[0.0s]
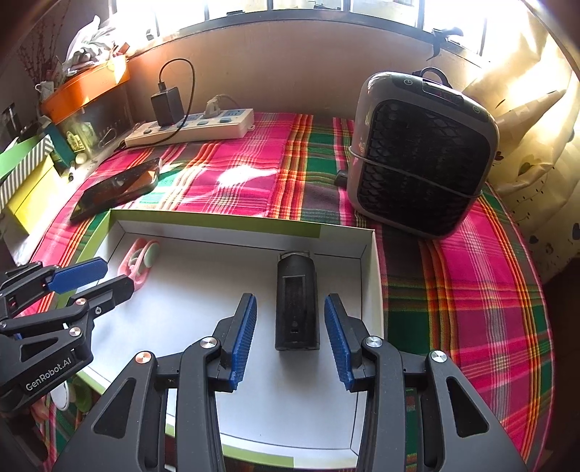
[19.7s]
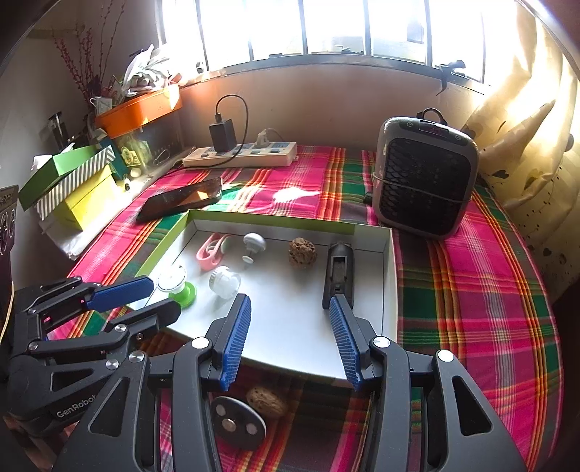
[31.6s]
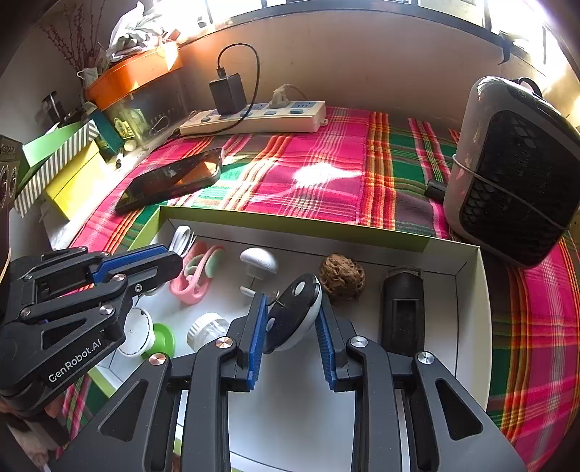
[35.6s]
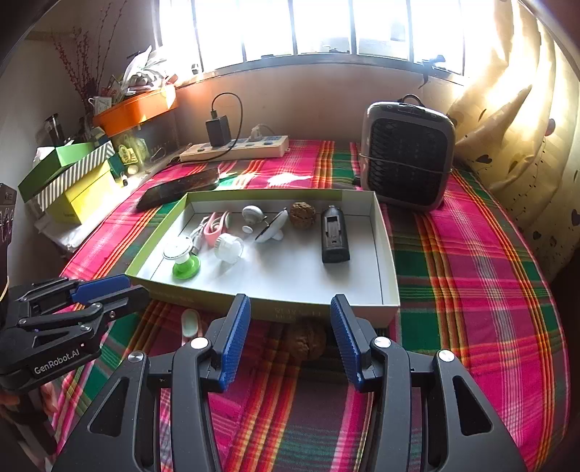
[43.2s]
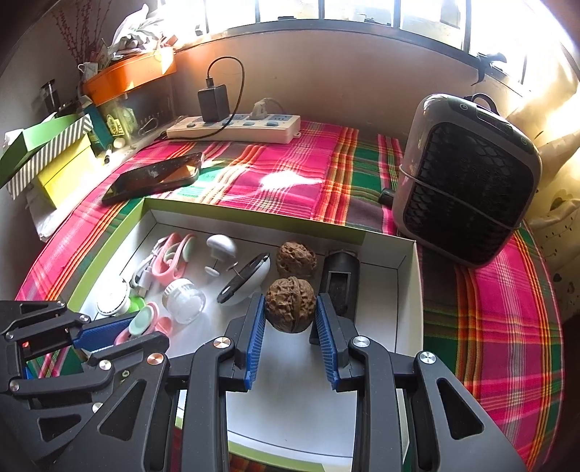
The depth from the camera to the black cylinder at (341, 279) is 14 centimetres.
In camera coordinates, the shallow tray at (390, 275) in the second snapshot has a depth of 18 centimetres.
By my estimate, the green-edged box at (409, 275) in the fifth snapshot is 14 centimetres from the camera.
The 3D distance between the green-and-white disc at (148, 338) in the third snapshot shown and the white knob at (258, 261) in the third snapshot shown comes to 8 centimetres.
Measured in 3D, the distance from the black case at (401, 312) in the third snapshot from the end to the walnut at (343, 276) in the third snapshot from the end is 4 centimetres.
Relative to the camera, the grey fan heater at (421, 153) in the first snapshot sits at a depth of 13 centimetres.
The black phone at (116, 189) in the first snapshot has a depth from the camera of 23 centimetres.
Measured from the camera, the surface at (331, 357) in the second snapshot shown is 16 centimetres away.
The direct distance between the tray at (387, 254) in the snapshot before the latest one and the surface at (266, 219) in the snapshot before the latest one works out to 15 centimetres.
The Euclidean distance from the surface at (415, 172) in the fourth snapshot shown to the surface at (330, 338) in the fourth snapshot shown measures 21 centimetres.
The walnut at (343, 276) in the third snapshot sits 11 centimetres from the camera.
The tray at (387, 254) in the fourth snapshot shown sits 17 centimetres from the camera.
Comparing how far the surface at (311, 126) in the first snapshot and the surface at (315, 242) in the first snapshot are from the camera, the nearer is the surface at (315, 242) in the first snapshot.
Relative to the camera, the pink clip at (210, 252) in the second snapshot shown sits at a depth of 23 centimetres.
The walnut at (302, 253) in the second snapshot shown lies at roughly 21 centimetres from the camera.
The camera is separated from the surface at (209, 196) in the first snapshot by 22 centimetres.
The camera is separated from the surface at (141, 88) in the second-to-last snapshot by 36 centimetres.
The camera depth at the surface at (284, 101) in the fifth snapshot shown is 40 centimetres.
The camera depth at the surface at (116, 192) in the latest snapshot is 24 centimetres.
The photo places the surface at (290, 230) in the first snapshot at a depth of 16 centimetres.
